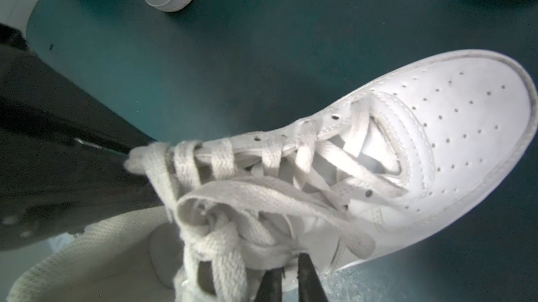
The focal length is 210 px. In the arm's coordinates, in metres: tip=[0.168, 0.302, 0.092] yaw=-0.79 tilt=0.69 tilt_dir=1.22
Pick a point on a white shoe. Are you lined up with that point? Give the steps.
White shoe: pixel (437, 127)
Where the gripper would land if lowered straight down: (282, 270)
Gap right in the image: about 0.074 m
Gap up in the image: about 0.065 m
Image right, in the arm's axes = (cos(yaw), sin(yaw)) = (cos(-0.79), sin(-0.79)) = (0.704, -0.710)
Image up, in the arm's axes = (-sin(yaw), cos(yaw)) = (0.710, 0.704)
Move = gap right * image right + gap up * image up = 0.074 * (0.704, -0.710) + 0.065 * (0.710, 0.704) = (0.098, -0.007) m
New position = tip + move = (0.168, 0.302) + (0.098, -0.007) = (0.266, 0.295) m
Distance to move = sqrt(0.098^2 + (-0.007)^2) = 0.098 m
Lined up (within 0.02 m)? 0.098 >= 0.02, so no
